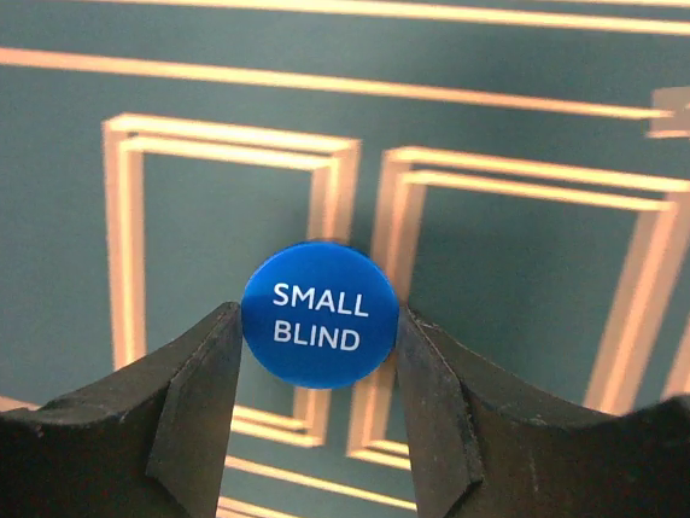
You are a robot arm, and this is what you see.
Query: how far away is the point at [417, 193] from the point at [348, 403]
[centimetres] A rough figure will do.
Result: 8 cm.
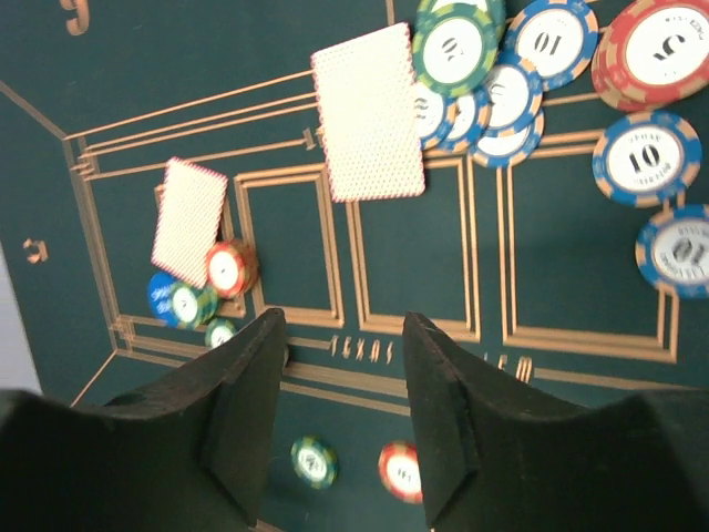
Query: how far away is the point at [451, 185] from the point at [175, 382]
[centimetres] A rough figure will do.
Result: 19 cm.
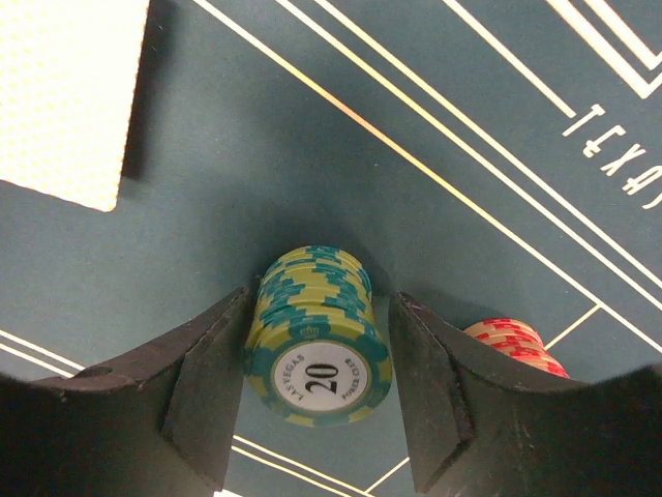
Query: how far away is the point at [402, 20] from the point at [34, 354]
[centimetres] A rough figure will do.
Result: 19 cm.
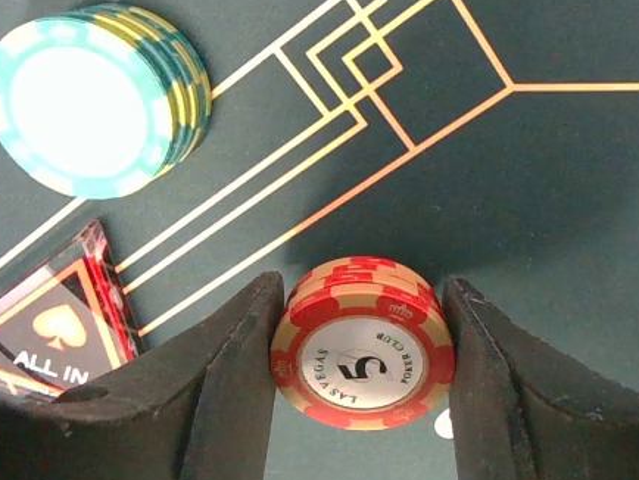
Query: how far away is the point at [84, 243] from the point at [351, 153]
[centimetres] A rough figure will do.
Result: 7 cm.
